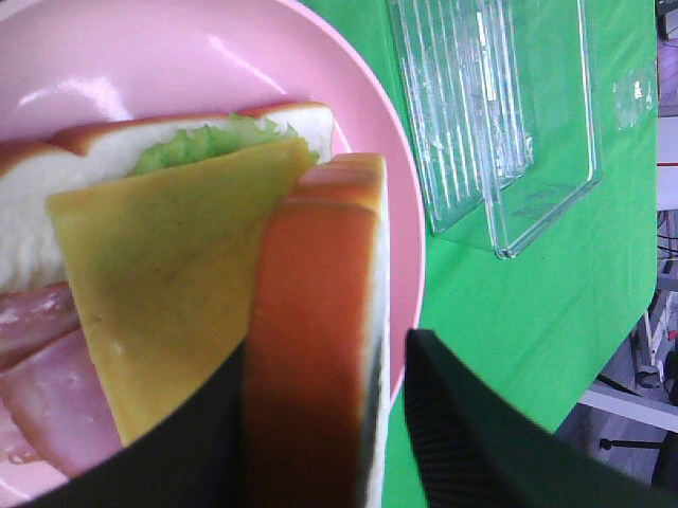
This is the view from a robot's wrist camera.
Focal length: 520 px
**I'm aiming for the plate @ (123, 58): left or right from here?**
left

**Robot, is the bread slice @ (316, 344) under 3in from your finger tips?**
Yes.

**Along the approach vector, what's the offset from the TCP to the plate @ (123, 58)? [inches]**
2.9

